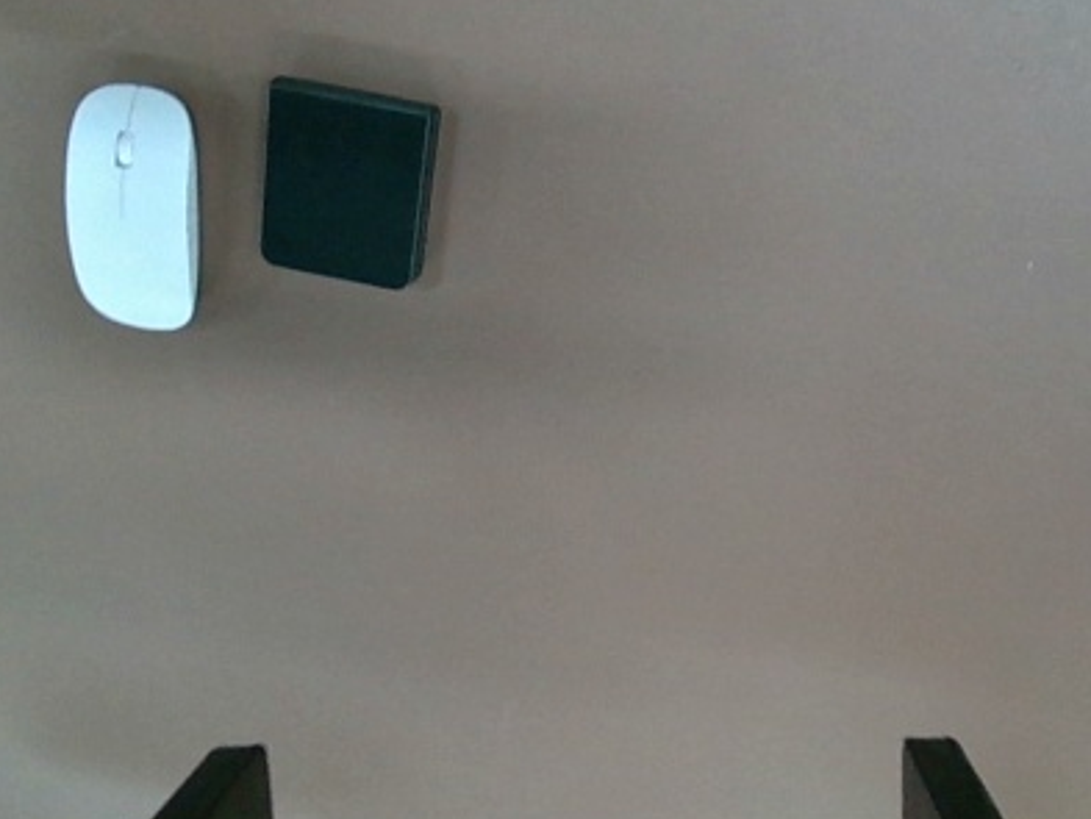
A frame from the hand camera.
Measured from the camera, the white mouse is 46 cm away.
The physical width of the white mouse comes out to 6 cm.
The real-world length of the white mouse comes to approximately 11 cm.
